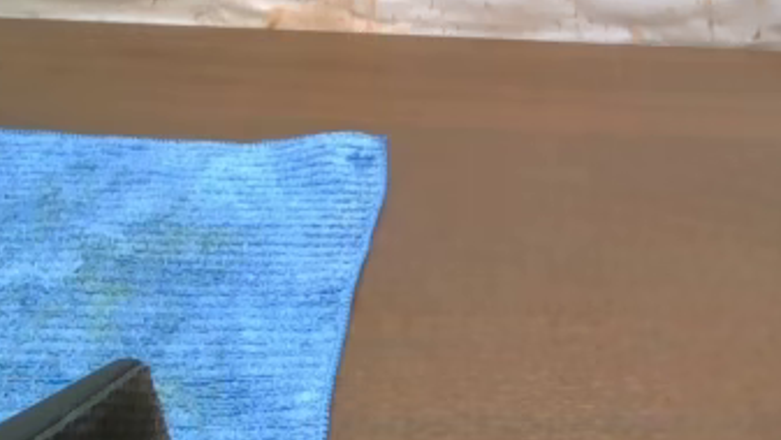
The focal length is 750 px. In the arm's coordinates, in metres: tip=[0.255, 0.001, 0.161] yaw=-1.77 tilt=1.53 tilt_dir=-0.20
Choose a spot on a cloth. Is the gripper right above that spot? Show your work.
Cloth: pixel (8, 255)
Spot straight below the gripper: below the image
Gap right in the image ≈ -0.241 m
Gap up in the image ≈ 0.199 m
Image right, in the arm's axes = (cos(yaw), sin(yaw)) = (cos(-1.77), sin(-1.77)) = (-0.198, -0.980)
Image up, in the arm's axes = (-sin(yaw), cos(yaw)) = (0.980, -0.198)
Move = gap right × image right + gap up × image up = -0.241 × (-0.198, -0.980) + 0.199 × (0.980, -0.198) = (0.243, 0.197) m
Target = tip + move = (0.255, 0.001) + (0.243, 0.197) = (0.498, 0.198) m
Distance to move = √(0.243² + 0.197²) = 0.313 m
Lined up (within 0.02 m)? 0.313 ≥ 0.02, so no
